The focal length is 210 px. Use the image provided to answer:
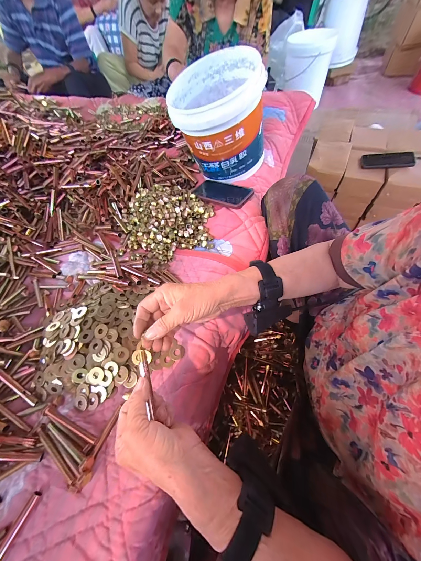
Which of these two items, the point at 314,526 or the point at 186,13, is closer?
the point at 314,526

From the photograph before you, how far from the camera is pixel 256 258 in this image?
0.470m

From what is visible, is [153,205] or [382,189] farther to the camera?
[382,189]

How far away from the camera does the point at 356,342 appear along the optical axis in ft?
0.955

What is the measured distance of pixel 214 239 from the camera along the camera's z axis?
50.1cm

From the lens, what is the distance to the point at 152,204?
510 millimetres

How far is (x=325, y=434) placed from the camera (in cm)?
32.8

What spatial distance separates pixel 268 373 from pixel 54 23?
7.409 ft

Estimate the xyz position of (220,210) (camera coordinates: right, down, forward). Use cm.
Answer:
(2.4, -16.9, 51.8)

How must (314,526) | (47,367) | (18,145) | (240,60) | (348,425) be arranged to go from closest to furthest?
(314,526) → (348,425) → (47,367) → (240,60) → (18,145)

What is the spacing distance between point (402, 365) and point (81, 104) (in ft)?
5.137

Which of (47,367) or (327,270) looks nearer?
(327,270)

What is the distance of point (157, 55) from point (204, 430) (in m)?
2.618

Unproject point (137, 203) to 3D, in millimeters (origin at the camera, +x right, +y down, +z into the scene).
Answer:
(-183, -193, 536)

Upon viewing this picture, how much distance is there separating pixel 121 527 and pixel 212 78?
865 millimetres

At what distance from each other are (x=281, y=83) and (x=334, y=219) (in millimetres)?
2070

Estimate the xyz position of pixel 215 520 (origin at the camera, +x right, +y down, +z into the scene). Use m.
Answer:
(0.005, 0.218, 0.195)

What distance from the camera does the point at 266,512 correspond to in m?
0.207

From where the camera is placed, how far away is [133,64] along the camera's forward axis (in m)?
1.775

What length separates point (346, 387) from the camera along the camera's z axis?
301 millimetres

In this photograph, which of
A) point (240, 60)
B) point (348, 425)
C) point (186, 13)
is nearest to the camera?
point (348, 425)

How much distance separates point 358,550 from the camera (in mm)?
246

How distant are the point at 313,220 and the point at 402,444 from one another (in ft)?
1.113
